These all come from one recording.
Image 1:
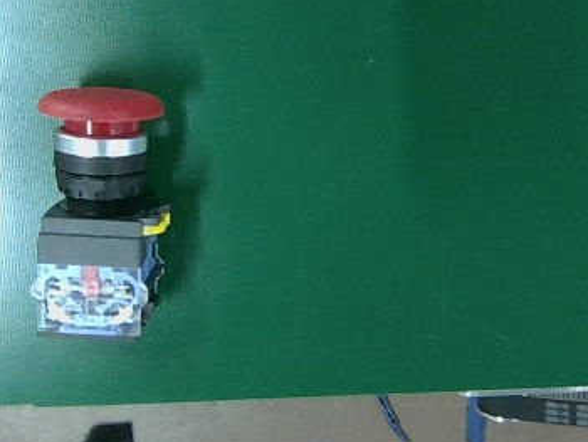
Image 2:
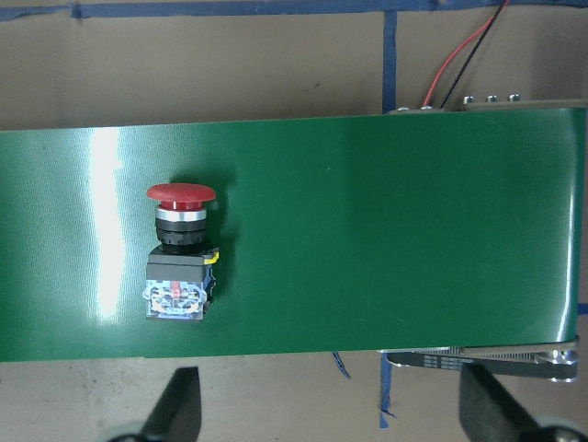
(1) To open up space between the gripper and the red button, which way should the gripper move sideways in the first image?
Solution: right
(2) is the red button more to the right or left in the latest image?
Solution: left
